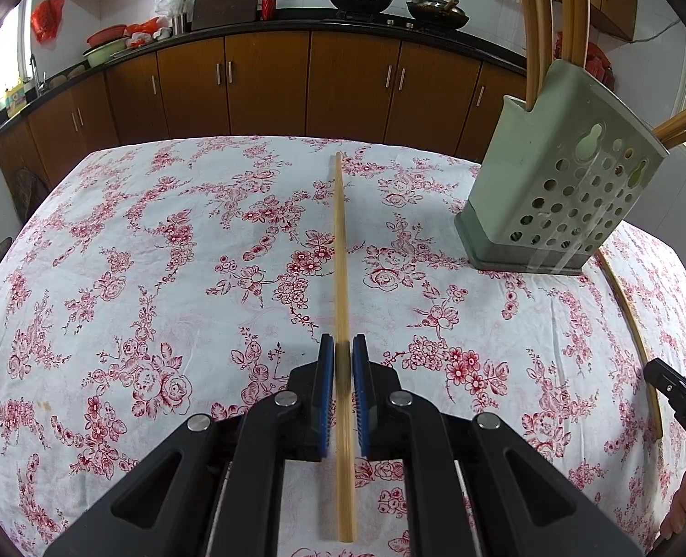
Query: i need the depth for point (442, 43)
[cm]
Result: That's 83.3 centimeters.
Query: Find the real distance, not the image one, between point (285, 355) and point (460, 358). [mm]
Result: Around 88 millimeters, point to point.
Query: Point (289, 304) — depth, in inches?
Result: Estimated at 5.7 inches.
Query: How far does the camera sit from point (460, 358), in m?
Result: It's 0.134 meters away.
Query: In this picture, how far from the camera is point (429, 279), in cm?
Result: Roughly 16.6 centimeters from the viewpoint.
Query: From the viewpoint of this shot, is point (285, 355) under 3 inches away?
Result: no
